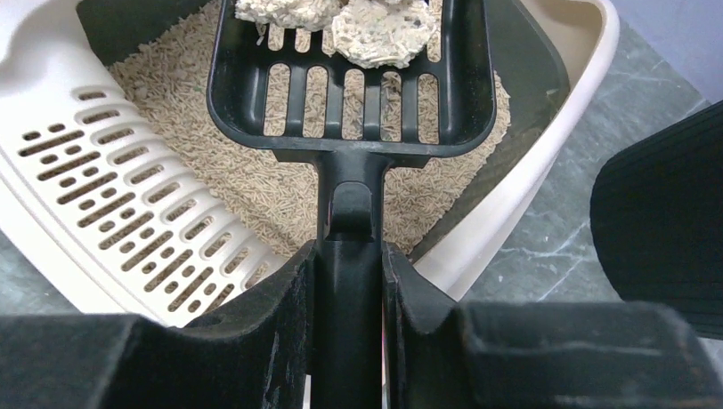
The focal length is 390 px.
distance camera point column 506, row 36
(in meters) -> 0.315
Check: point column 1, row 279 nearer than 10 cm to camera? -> no
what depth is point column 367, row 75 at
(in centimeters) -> 16.3
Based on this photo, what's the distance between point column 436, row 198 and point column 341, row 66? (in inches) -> 6.1
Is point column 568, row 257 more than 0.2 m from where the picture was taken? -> yes
